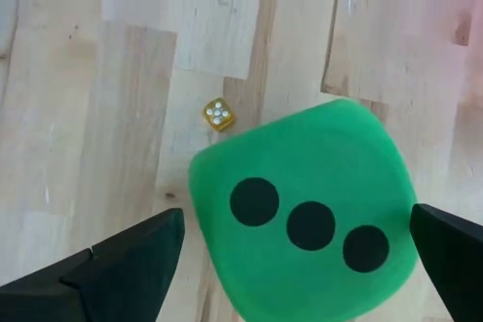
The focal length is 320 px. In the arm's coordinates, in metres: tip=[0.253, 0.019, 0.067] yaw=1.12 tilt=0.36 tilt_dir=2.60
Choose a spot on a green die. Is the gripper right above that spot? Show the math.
Green die: at (303, 195)
Spot straight below the gripper: (306, 224)
Offset right in the image ~ -0.003 m
Offset up in the image ~ 0.010 m
Image right, in the arm's axes = (cos(yaw), sin(yaw)) = (cos(1.12), sin(1.12)) = (0.436, 0.900)
Image up, in the arm's axes = (-sin(yaw), cos(yaw)) = (-0.900, 0.436)
Move = offset right * image right + offset up * image up = -0.003 * (0.436, 0.900) + 0.010 * (-0.900, 0.436) = (-0.010, 0.002) m
Target = tip + move = (0.253, 0.019) + (-0.010, 0.002) = (0.243, 0.021) m
Length of the move = sqrt((-0.010)**2 + 0.002**2) = 0.010 m
Lined up (within 0.02 m)? 0.010 < 0.02, so yes
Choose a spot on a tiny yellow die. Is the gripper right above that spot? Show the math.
Tiny yellow die: at (218, 114)
Spot straight below the gripper: (306, 224)
Offset right in the image ~ -0.041 m
Offset up in the image ~ 0.049 m
Image right, in the arm's axes = (cos(yaw), sin(yaw)) = (cos(1.12), sin(1.12)) = (0.436, 0.900)
Image up, in the arm's axes = (-sin(yaw), cos(yaw)) = (-0.900, 0.436)
Move = offset right * image right + offset up * image up = -0.041 * (0.436, 0.900) + 0.049 * (-0.900, 0.436) = (-0.062, -0.016) m
Target = tip + move = (0.253, 0.019) + (-0.062, -0.016) = (0.191, 0.003) m
Length of the move = sqrt((-0.062)**2 + (-0.016)**2) = 0.064 m
Lined up (within 0.02 m)? 0.064 >= 0.02, so no
